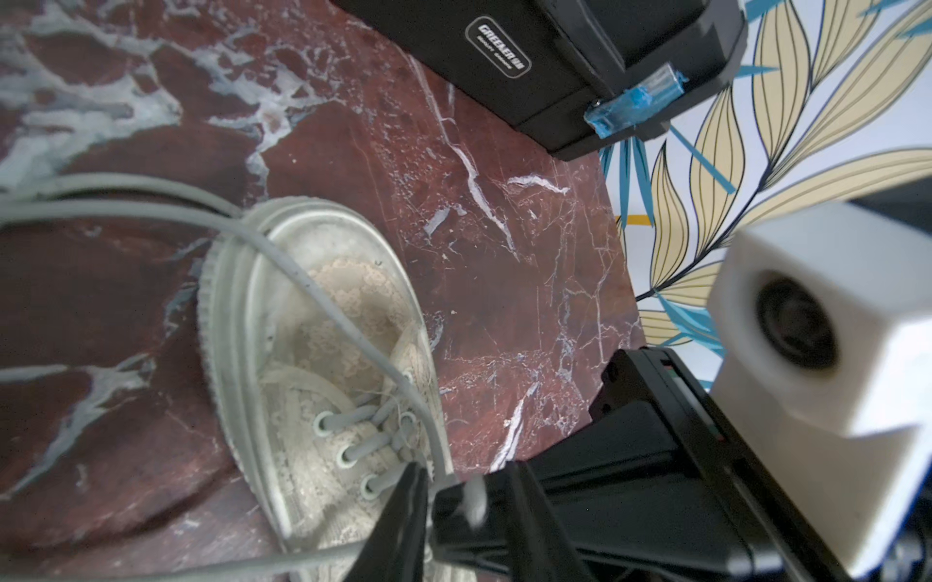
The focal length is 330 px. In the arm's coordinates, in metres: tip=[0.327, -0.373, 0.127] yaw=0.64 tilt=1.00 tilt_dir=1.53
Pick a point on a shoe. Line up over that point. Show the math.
Shoe: at (325, 433)
Going straight down, the gripper lands at: (370, 446)
Gap right in the picture ≈ -0.016 m
Gap up in the picture ≈ 0.006 m
Picture right, in the arm's axes = (cos(yaw), sin(yaw)) = (cos(0.64), sin(0.64)) = (0.802, 0.597)
Picture up, in the arm's axes = (-sin(yaw), cos(yaw)) = (-0.597, 0.802)
Move = gap right * picture right + gap up * picture up = -0.016 * (0.802, 0.597) + 0.006 * (-0.597, 0.802) = (-0.016, -0.005) m
Target = tip + move = (0.327, -0.373) + (-0.016, -0.005) = (0.311, -0.378) m
Length of the move = sqrt((-0.016)^2 + (-0.005)^2) = 0.017 m
Already lined up (within 0.02 m)? 0.017 < 0.02, so yes
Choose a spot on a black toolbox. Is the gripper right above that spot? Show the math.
Black toolbox: at (539, 57)
Going straight down, the gripper lands at: (370, 446)
Gap right in the picture ≈ 0.107 m
Gap up in the picture ≈ 0.246 m
Picture right, in the arm's axes = (cos(yaw), sin(yaw)) = (cos(0.64), sin(0.64)) = (0.802, 0.597)
Picture up, in the arm's axes = (-sin(yaw), cos(yaw)) = (-0.597, 0.802)
Move = gap right * picture right + gap up * picture up = 0.107 * (0.802, 0.597) + 0.246 * (-0.597, 0.802) = (-0.061, 0.261) m
Target = tip + move = (0.327, -0.373) + (-0.061, 0.261) = (0.266, -0.112) m
Length of the move = sqrt((-0.061)^2 + 0.261^2) = 0.268 m
Lined up (within 0.02 m)? 0.268 >= 0.02, so no
